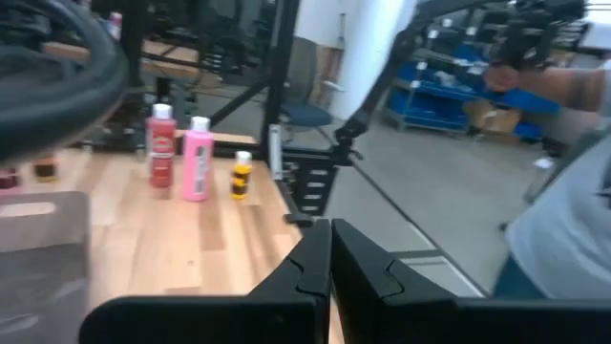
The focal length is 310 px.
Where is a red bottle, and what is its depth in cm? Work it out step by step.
Pixel: (159, 123)
Edges: (161, 103), (161, 187)
Size in the image = 187 - 103 = 84 px
True size ≈ 16.9 cm
Depth = focal length × true size / size in the image = 310 × 16.9 / 84 = 62.4 cm
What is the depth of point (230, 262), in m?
0.504
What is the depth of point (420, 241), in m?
2.109
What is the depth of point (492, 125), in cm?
430.2
